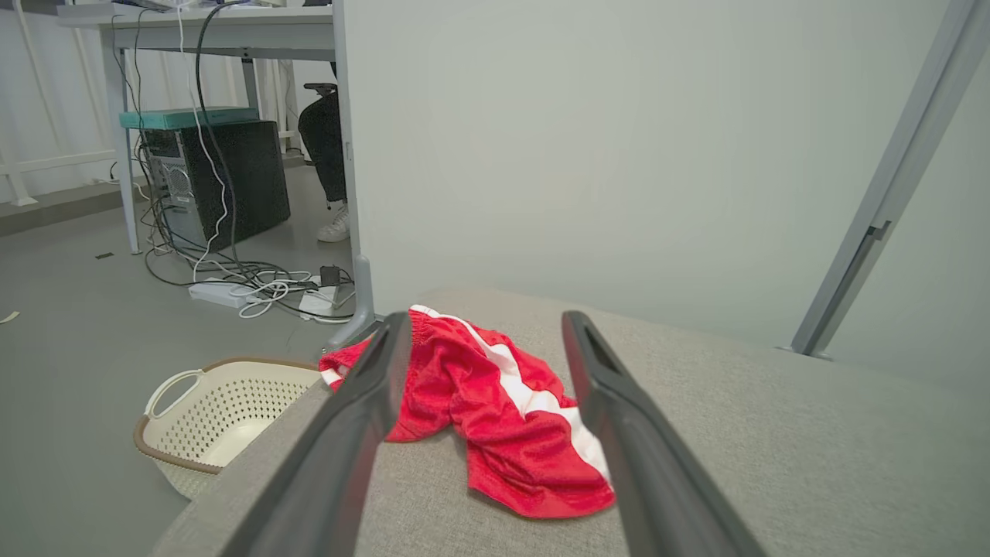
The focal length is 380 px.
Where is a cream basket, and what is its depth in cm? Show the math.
Location: (194, 435)
Endpoints: (155, 462), (263, 359)
Apparent size = √((263 - 155)² + (462 - 359)²) = 149 px
True size ≈ 24.0 cm
Distance from the camera = focal length · true size / apparent size = 380 · 24.0 / 149 = 61.2 cm
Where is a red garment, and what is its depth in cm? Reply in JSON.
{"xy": [483, 387], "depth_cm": 32.6}
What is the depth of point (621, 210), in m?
0.727
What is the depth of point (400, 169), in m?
0.833
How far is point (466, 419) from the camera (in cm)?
28.8
